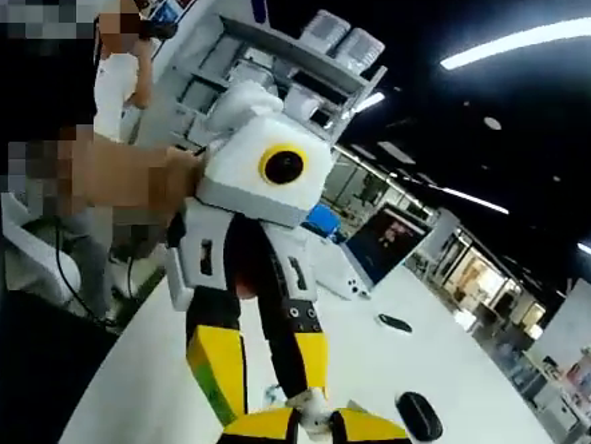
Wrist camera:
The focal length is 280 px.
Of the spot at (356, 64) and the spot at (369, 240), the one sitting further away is the spot at (356, 64).
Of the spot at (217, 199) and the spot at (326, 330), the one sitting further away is the spot at (326, 330).
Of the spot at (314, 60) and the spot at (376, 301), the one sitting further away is the spot at (314, 60).
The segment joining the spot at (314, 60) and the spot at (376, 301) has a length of 2004 millimetres.
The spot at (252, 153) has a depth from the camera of 154 millimetres.
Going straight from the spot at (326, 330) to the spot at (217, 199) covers 352 millimetres.
